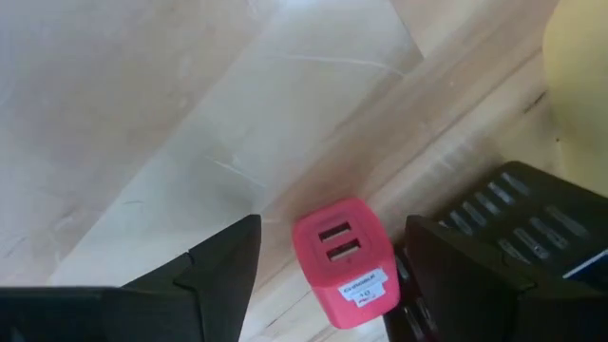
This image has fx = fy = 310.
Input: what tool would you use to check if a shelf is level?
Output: a spirit level
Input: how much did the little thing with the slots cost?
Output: can't tell from the photo
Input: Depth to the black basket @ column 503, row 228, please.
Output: approx. 4.8 in
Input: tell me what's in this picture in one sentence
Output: a black gripper is reaching toward a small pink-red block with two dark slots and a white label, with a black slotted container beside it and a pale, shiny surface to the left.
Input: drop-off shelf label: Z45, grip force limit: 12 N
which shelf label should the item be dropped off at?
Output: Z45
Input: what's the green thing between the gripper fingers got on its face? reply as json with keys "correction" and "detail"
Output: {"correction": "it's pink-red, not green", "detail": "two dark slots and a white label"}
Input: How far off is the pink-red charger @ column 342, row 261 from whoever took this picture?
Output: approx. 4.3 in
